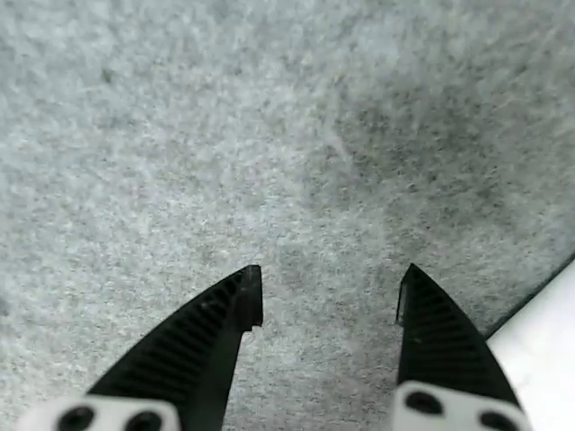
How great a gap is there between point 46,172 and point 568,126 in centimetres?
15.9

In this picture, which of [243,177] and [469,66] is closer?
[469,66]

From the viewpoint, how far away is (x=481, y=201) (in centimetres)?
13.0

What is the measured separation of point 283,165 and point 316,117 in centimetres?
1.9

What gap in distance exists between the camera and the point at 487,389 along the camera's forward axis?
0.255ft

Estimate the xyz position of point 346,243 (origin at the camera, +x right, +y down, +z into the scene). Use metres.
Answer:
(0.025, 0.012, 0.145)

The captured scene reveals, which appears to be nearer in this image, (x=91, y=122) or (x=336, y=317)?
(x=91, y=122)

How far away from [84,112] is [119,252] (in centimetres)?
5.9

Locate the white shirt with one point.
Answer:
[544, 345]

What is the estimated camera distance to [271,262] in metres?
0.154

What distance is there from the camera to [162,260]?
0.159 meters

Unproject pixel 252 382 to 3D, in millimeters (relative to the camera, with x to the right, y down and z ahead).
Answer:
(-12, 88, 210)

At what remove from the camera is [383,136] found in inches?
4.67

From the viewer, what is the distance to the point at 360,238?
0.143 m

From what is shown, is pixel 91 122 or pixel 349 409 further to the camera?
pixel 349 409

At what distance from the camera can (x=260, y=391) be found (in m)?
0.216

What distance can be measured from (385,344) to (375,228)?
0.067 metres

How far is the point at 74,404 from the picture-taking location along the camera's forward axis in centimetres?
7.3
